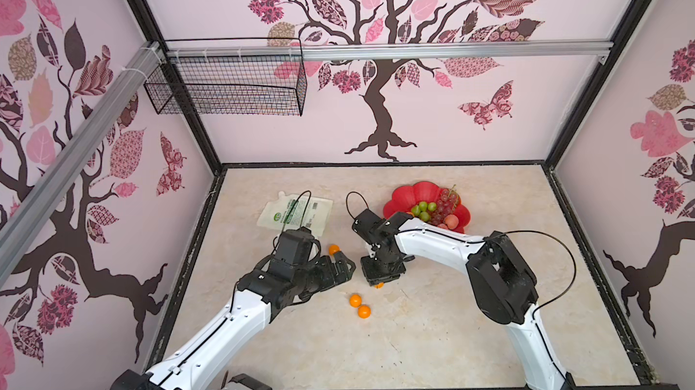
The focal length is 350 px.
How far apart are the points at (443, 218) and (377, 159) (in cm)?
34.8
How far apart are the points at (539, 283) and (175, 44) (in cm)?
115.8
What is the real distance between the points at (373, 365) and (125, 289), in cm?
55.0
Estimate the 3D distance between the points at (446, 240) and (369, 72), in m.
0.604
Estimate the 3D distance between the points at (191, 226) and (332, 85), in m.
0.630
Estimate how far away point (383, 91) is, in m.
1.067
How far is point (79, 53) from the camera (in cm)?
69.2
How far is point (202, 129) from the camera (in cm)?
112.3
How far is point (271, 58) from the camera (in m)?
0.929
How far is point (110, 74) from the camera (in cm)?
76.6
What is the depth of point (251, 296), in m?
0.561
